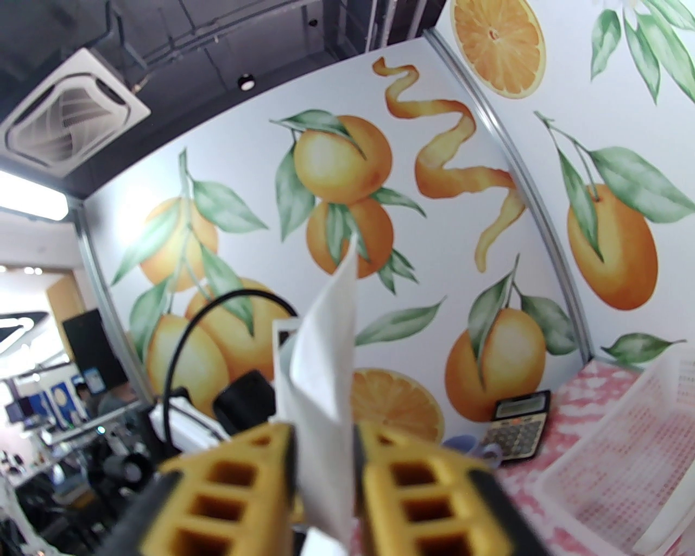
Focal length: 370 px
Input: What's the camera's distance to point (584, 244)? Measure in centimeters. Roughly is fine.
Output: Close to 63 centimeters.
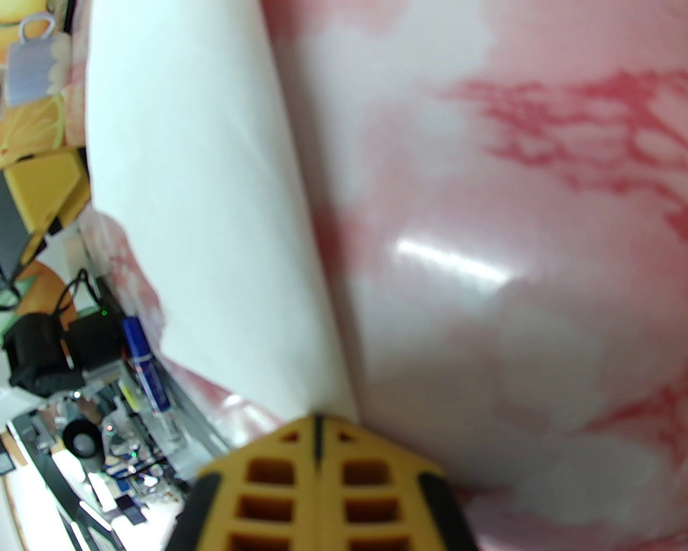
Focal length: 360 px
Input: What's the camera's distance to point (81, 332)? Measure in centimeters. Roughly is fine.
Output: Close to 30 centimeters.
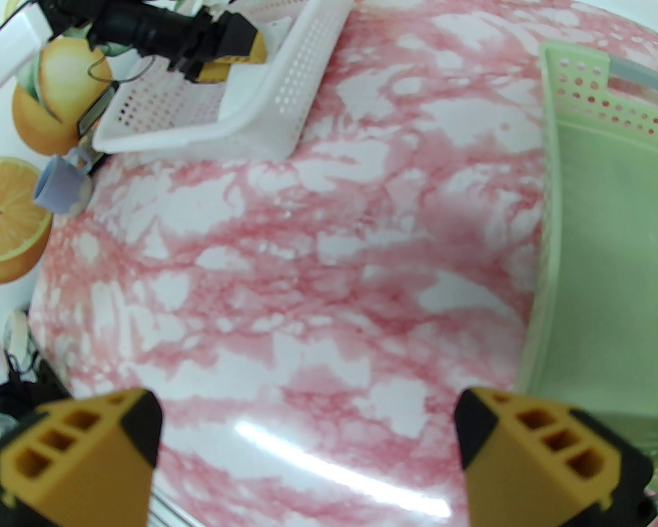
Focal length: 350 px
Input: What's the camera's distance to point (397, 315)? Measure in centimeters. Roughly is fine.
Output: Close to 23 centimeters.
